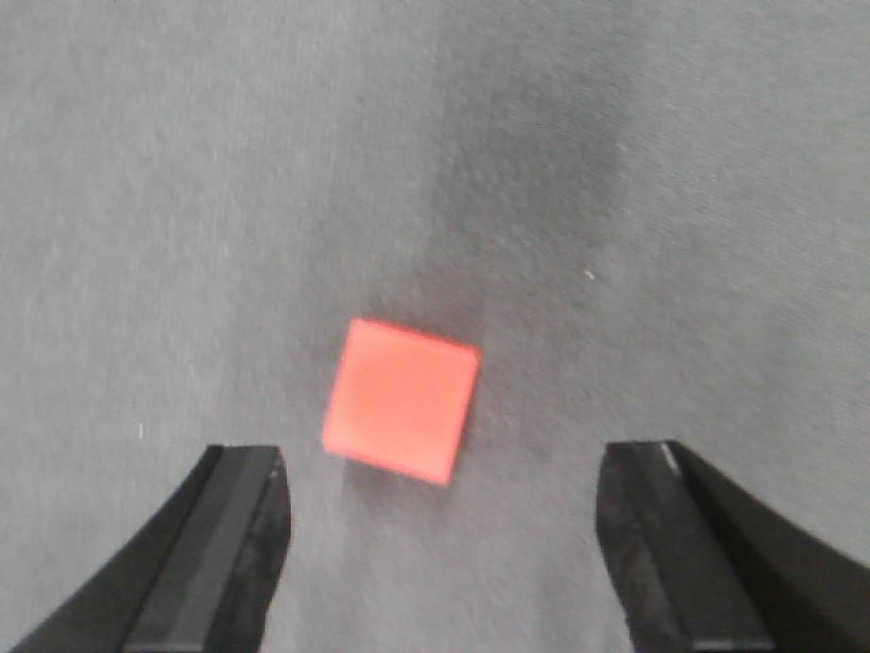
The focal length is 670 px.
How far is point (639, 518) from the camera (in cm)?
9.7
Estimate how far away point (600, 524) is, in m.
0.12
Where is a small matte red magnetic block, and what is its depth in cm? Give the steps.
Location: (403, 388)
Edges: (383, 467), (418, 332)
Span in pixels = sqrt((418 - 383)^2 + (467 - 332)^2) = 139 px
Physical span: about 3.7 cm
Distance from the camera = focal length * physical span / span in pixels = 670 * 3.7 / 139 = 17.8 cm
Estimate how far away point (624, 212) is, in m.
0.21
